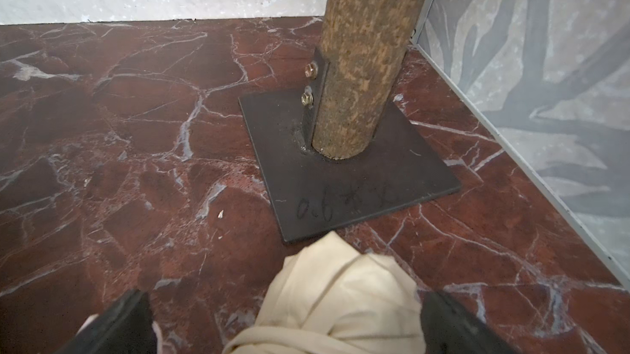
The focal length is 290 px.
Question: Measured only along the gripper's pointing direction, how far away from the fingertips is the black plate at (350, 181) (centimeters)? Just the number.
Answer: 11.9

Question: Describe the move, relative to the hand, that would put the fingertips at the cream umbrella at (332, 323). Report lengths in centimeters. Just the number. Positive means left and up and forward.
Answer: (-1.7, -1.6, 0.4)

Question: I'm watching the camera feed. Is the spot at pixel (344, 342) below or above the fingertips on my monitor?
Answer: below

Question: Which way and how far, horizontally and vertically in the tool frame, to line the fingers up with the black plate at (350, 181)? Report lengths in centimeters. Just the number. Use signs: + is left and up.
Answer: (-4.8, -3.7)

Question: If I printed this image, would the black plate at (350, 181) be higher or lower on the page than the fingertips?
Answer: higher

